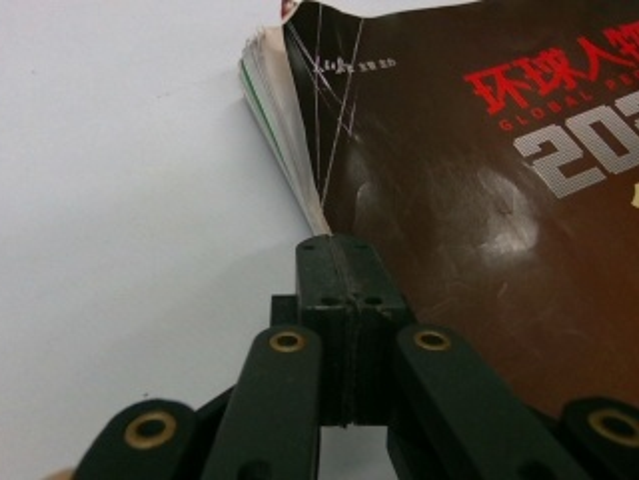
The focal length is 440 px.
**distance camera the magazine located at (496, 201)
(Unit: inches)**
4.9 inches

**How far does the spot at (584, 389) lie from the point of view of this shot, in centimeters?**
10.0 centimeters

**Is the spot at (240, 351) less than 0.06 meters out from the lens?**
Nope

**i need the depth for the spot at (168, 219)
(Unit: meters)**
0.124 meters

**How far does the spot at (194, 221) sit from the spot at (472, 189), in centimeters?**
8.0 centimeters

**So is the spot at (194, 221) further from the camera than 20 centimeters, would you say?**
Nope

